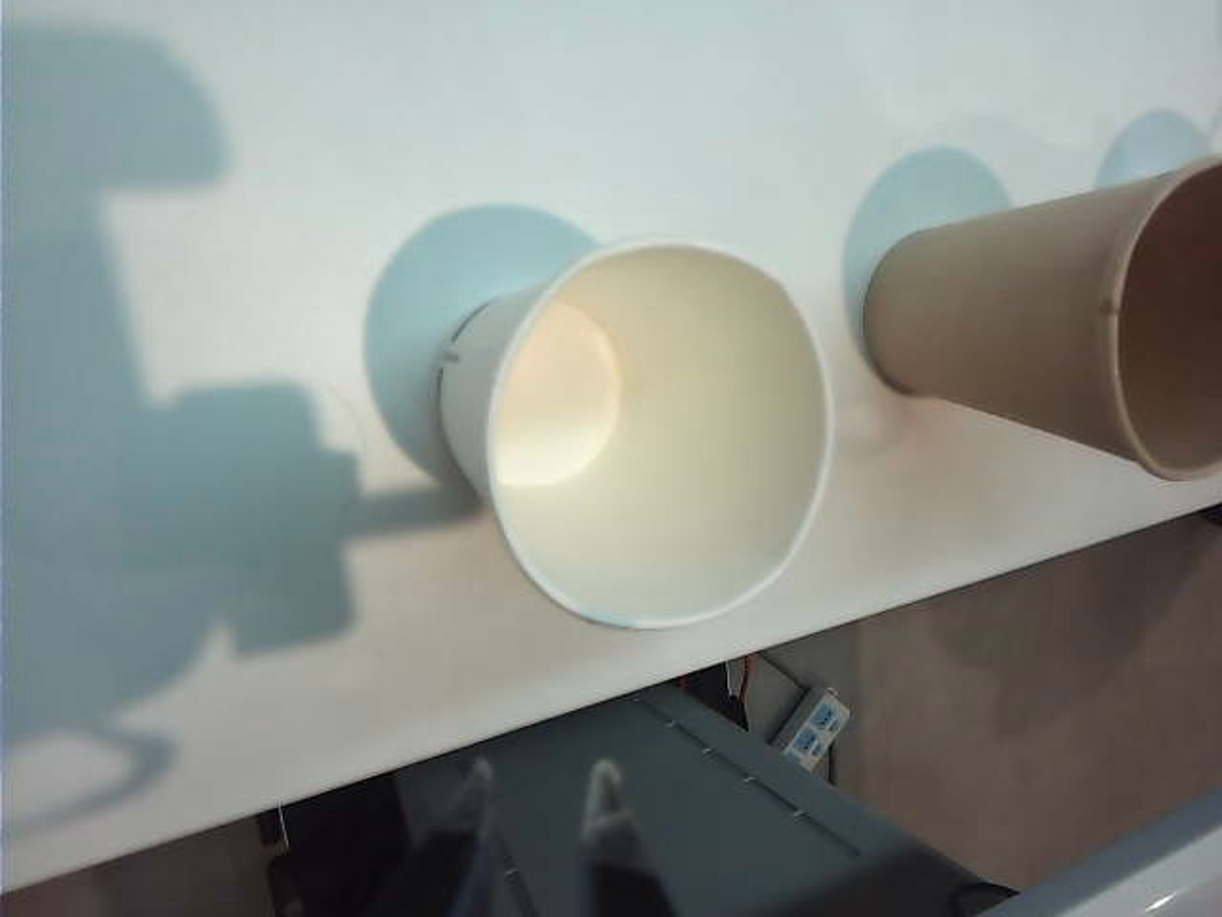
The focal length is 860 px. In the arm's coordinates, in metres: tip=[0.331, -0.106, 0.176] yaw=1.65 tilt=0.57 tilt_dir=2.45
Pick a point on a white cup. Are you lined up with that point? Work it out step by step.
White cup: pixel (638, 405)
Where the gripper would land: (363, 547)
Offset right in the picture ≈ 0.073 m
Offset up in the picture ≈ 0.038 m
Picture right, in the arm's axes = (cos(yaw), sin(yaw)) = (cos(1.65), sin(1.65)) = (-0.079, 0.997)
Picture up, in the arm's axes = (-sin(yaw), cos(yaw)) = (-0.997, -0.079)
Move = offset right · picture right + offset up · picture up = 0.073 · (-0.079, 0.997) + 0.038 · (-0.997, -0.079) = (-0.044, 0.070) m
Goal = tip + move = (0.331, -0.106) + (-0.044, 0.070) = (0.287, -0.036) m
Length of the move = √((-0.044)² + 0.070²) = 0.083 m
Lined up (within 0.02 m)? 0.083 ≥ 0.02, so no
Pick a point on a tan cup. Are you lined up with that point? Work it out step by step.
Tan cup: pixel (1058, 316)
Where the gripper would land: (363, 547)
Offset right in the picture ≈ 0.147 m
Offset up in the picture ≈ 0.063 m
Picture right, in the arm's axes = (cos(yaw), sin(yaw)) = (cos(1.65), sin(1.65)) = (-0.079, 0.997)
Picture up, in the arm's axes = (-sin(yaw), cos(yaw)) = (-0.997, -0.079)
Move = offset right · picture right + offset up · picture up = 0.147 · (-0.079, 0.997) + 0.063 · (-0.997, -0.079) = (-0.074, 0.142) m
Goal = tip + move = (0.331, -0.106) + (-0.074, 0.142) = (0.257, 0.036) m
Length of the move = √((-0.074)² + 0.142²) = 0.160 m
Lined up (within 0.02 m)? 0.160 ≥ 0.02, so no
